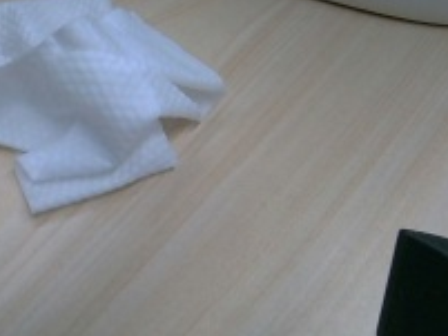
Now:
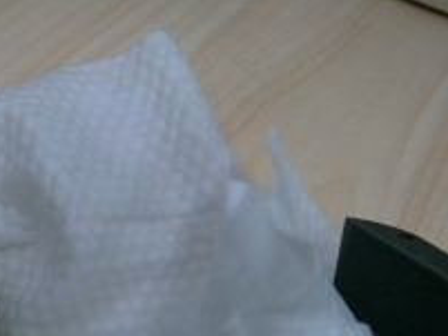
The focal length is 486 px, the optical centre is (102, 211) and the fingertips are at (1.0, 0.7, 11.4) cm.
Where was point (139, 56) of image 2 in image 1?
out of view
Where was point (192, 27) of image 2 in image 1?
out of view
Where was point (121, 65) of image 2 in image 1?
out of view
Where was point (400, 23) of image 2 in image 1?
out of view
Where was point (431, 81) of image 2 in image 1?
[253, 15]
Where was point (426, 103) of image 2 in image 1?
[248, 25]
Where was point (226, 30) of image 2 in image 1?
out of view
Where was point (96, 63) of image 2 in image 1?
out of view
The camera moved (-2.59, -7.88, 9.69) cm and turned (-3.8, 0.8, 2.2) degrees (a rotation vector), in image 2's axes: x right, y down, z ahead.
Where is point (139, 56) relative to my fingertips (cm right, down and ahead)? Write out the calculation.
Same point in image 1: out of view, so can't triangulate
Depth ~ 11.9 cm
Right of the camera = (x - centre x) * depth / focal length = (139 - 102) * 11.9 / 486 = 0.9 cm
Down from the camera = (y - centre y) * depth / focal length = (56 - 211) * 11.9 / 486 = -3.8 cm
From the fingertips = (right, down, depth) - fingertips = (0.9, -3.8, 11.9) - (1.0, 0.7, 11.4) = (-0.1, -4.5, 0.5) cm
Would the fingertips close on that exact spot? no
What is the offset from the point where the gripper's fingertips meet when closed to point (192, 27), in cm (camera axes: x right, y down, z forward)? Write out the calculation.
Same point in image 1: out of view, so can't triangulate
Depth ~ 14.5 cm
Right of the camera = (x - centre x) * depth / focal length = (192 - 102) * 14.5 / 486 = 2.7 cm
Down from the camera = (y - centre y) * depth / focal length = (27 - 211) * 14.5 / 486 = -5.5 cm
From the fingertips = (right, down, depth) - fingertips = (2.7, -5.5, 14.5) - (1.0, 0.7, 11.4) = (1.7, -6.2, 3.1) cm
Would the fingertips close on that exact spot? no
